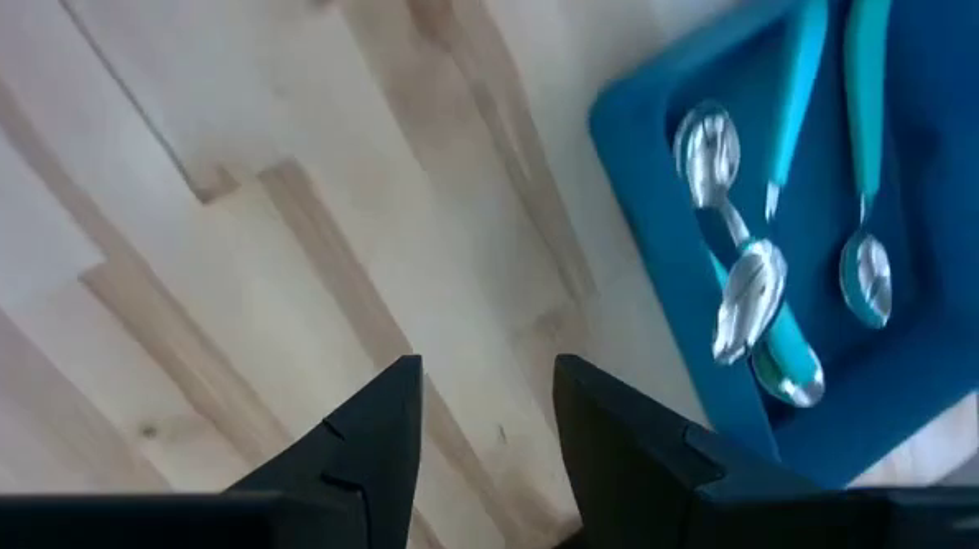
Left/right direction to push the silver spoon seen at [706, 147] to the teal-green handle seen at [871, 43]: right.
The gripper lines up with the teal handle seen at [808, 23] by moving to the right.
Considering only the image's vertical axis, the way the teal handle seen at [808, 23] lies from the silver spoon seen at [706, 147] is up.
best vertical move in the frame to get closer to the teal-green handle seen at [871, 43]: up
